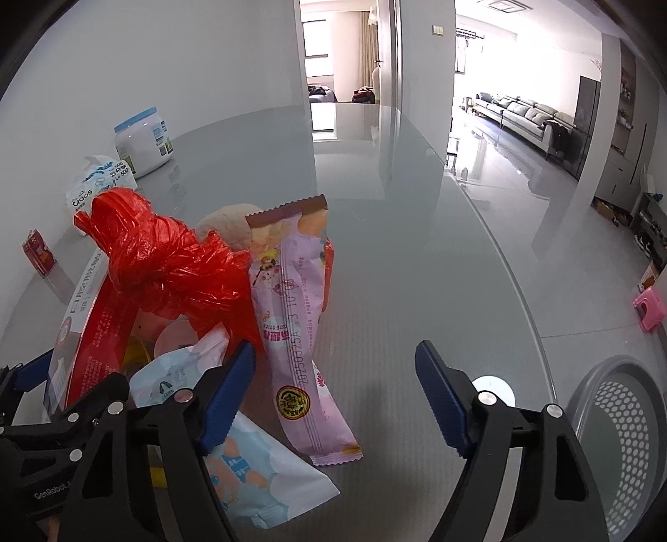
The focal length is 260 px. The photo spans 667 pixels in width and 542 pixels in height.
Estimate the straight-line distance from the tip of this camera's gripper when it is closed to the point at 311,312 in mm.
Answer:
37

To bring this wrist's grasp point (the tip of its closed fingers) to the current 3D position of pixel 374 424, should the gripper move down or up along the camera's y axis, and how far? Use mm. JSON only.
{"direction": "down", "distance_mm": 38}

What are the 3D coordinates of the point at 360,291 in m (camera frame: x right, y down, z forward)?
(0.018, 0.005, 0.183)

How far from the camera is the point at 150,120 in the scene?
15.41 inches

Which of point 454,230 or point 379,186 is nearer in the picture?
point 454,230

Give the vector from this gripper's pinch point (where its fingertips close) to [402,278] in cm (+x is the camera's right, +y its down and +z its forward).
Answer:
(5.0, -4.1, 6.0)

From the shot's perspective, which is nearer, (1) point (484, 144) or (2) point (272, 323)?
(2) point (272, 323)

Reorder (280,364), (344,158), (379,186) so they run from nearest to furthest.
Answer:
(280,364), (379,186), (344,158)

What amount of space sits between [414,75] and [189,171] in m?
1.94

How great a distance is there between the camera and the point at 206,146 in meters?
0.53

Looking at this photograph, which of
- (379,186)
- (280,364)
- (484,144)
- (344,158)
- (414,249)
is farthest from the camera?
(484,144)

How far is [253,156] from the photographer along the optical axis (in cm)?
40.2

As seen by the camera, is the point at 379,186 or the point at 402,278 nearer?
the point at 402,278

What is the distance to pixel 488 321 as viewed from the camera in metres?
0.16

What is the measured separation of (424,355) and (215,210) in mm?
284

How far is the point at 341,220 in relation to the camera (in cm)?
24.4

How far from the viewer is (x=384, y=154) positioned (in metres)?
0.37

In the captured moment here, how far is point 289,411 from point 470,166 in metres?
2.80

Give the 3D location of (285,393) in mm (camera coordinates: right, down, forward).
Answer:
(-20, 44, 95)

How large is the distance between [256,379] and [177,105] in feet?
4.44

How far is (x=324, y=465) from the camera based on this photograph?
107 millimetres

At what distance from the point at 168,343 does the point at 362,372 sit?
13.2 centimetres

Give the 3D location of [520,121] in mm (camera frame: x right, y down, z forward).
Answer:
(3350, -2948, 2978)

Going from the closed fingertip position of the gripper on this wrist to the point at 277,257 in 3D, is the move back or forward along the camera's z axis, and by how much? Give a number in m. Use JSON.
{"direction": "back", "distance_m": 0.024}

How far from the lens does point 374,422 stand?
0.12 meters

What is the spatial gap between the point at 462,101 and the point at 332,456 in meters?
6.87

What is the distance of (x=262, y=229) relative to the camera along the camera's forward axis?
0.11m
